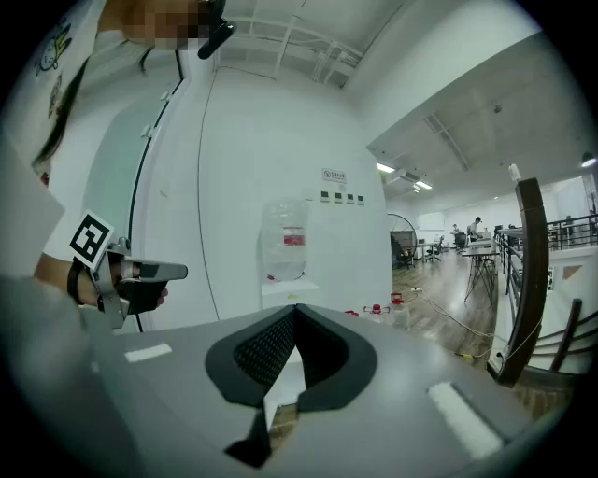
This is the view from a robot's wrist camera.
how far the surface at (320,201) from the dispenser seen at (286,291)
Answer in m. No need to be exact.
0.75

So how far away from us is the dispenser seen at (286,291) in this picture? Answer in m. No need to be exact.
0.65

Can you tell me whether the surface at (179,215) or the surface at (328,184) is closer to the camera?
surface at (179,215)

